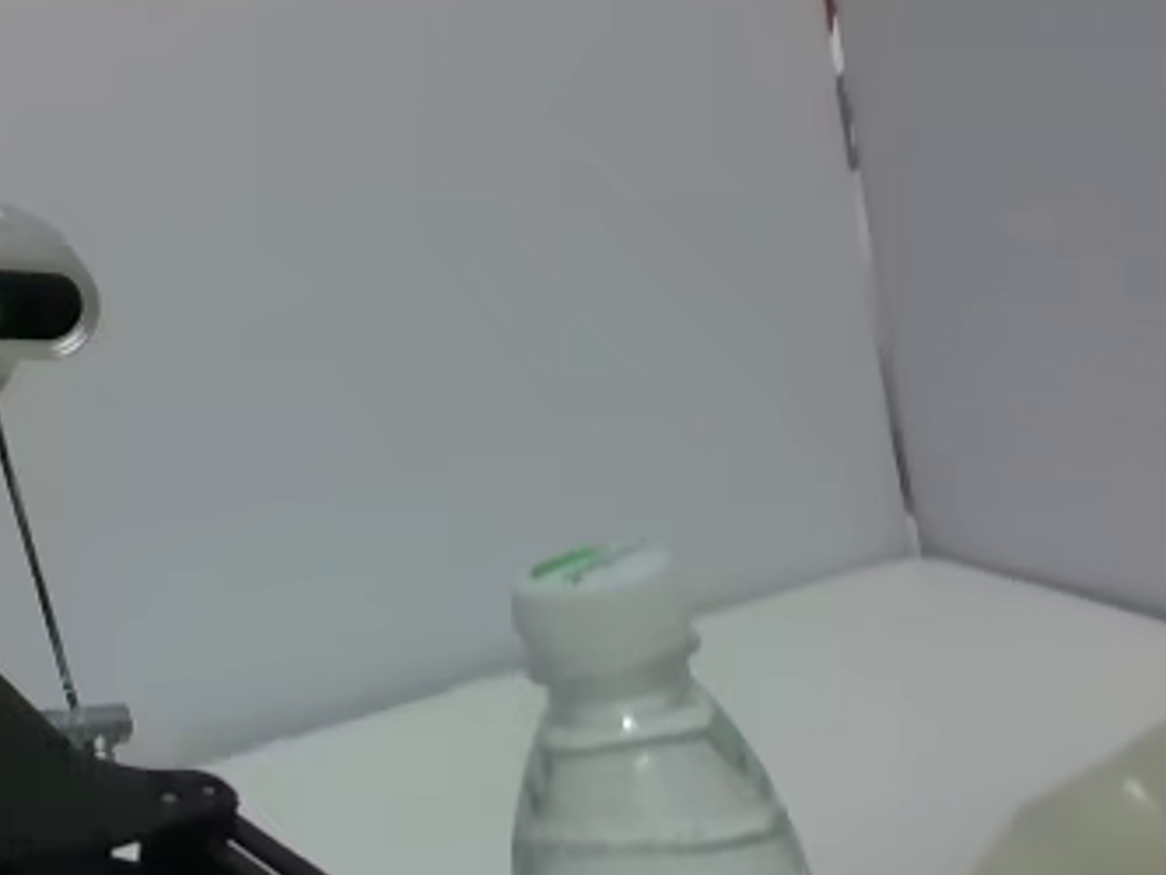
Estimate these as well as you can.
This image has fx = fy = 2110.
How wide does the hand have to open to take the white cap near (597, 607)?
3 cm.

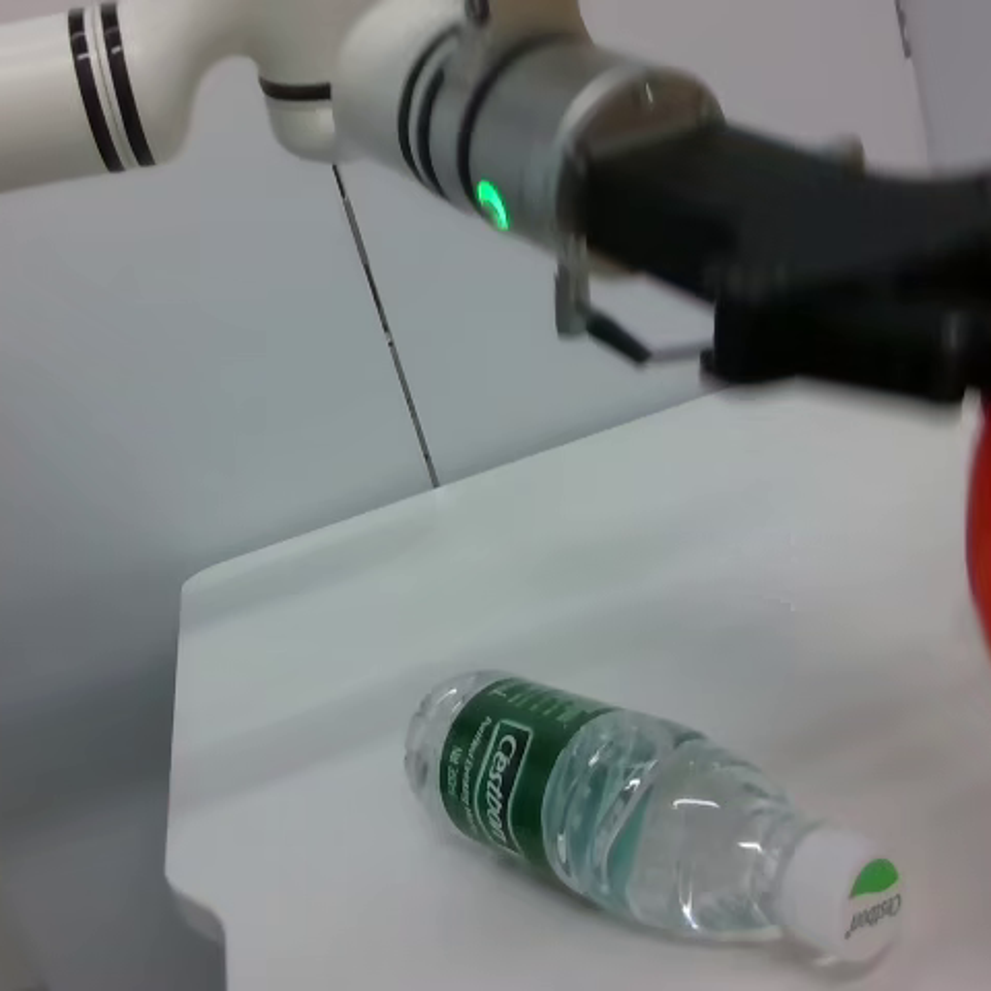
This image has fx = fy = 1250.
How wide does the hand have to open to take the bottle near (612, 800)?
6 cm.

